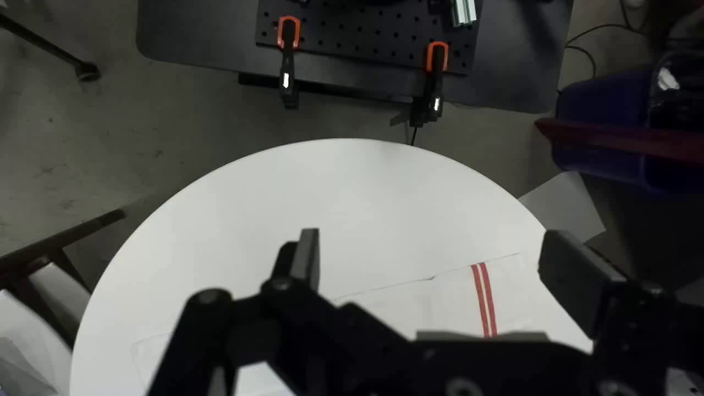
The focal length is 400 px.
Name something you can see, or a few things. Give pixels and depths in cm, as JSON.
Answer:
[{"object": "towel", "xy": [454, 296], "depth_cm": 68.4}]

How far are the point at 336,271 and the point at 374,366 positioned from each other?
0.593 metres

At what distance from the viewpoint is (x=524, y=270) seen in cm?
68.6

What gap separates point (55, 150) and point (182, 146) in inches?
16.27

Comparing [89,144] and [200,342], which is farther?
[89,144]

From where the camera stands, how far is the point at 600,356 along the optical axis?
0.081m

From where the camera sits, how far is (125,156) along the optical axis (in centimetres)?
136.1

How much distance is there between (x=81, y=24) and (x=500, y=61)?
4.361ft

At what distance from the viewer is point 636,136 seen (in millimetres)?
1085

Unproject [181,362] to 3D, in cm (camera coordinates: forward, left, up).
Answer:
(8.5, 3.6, -3.5)

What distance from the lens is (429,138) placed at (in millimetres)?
1464

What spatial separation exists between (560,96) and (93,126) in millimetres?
1633

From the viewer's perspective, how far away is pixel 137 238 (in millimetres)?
641

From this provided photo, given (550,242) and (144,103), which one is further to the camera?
(144,103)

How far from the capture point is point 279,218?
64.9cm

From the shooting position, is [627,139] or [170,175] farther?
[170,175]

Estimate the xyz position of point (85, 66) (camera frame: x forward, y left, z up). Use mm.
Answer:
(1272, 844, 416)

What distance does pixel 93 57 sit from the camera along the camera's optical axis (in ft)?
4.309
